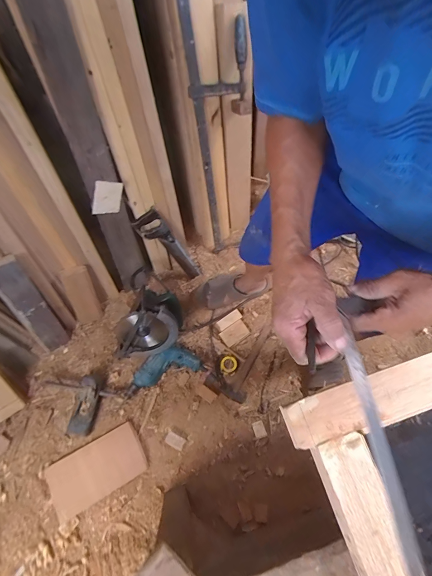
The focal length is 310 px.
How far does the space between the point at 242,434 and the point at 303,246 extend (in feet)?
2.683

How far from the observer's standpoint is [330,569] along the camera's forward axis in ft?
1.296

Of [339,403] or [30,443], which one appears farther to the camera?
[30,443]

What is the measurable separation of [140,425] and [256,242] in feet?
2.236

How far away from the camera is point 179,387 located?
3.424 feet

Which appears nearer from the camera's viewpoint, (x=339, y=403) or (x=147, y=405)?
(x=339, y=403)

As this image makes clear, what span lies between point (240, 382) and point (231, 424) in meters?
0.137

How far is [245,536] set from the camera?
85.6 centimetres

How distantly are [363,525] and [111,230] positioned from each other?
87.5cm

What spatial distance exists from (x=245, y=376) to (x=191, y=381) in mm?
187

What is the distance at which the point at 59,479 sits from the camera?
2.872 feet

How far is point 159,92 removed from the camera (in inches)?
36.14

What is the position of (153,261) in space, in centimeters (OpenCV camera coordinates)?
(-22.4, -9.7, 112.3)

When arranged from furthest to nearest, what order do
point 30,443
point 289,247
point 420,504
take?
point 30,443 > point 420,504 > point 289,247

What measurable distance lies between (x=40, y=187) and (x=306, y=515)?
1.151 meters

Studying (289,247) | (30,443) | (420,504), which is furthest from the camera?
(30,443)

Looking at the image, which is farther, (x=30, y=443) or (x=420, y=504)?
(x=30, y=443)

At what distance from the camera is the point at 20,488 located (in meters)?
0.874

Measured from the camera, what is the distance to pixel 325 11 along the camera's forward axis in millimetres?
218

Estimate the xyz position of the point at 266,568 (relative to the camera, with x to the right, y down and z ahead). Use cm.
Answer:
(6.4, 36.0, 40.1)

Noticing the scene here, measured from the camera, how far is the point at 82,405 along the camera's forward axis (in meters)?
0.957

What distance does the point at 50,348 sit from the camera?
1.020 meters

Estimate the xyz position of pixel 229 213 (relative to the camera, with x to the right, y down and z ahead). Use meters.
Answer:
(0.052, -0.286, 1.206)
